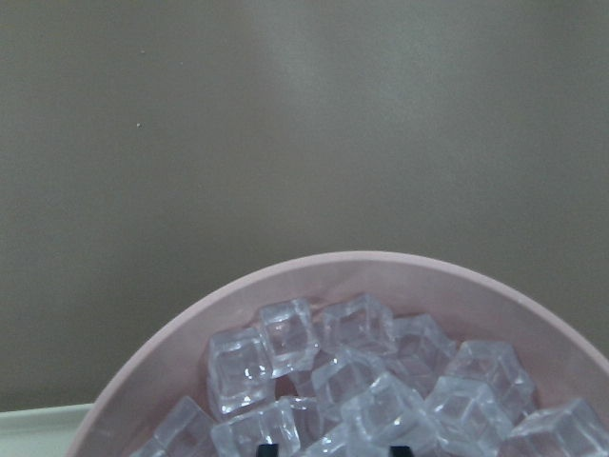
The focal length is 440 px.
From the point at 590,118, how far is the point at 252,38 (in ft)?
0.764

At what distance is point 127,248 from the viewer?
0.259m

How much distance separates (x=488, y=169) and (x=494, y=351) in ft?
0.468

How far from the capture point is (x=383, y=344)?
0.596 feet

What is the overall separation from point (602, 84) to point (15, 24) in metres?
0.410

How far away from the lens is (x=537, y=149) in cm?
28.3

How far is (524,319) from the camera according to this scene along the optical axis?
155 mm

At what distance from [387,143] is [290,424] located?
18.3 centimetres

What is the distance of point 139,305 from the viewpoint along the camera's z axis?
249 mm

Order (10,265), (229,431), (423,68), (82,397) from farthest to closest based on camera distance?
(423,68)
(10,265)
(82,397)
(229,431)

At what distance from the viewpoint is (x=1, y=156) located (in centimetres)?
27.8

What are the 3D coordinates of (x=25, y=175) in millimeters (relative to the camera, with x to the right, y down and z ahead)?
(-173, -34, 274)

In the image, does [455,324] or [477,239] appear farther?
[477,239]

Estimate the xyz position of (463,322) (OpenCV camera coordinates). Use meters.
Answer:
(0.063, 0.036, 0.174)

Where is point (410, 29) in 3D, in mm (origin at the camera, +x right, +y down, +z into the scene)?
(74, -142, 312)

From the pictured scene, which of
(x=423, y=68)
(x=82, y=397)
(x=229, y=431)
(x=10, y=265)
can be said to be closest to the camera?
(x=229, y=431)

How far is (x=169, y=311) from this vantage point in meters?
0.248

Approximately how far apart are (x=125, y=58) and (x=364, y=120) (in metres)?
0.169

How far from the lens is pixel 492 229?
10.44 inches

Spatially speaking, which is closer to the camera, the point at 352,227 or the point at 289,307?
the point at 289,307

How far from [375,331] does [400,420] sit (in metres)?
0.035

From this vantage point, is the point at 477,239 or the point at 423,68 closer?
the point at 477,239

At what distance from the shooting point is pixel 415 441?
158mm
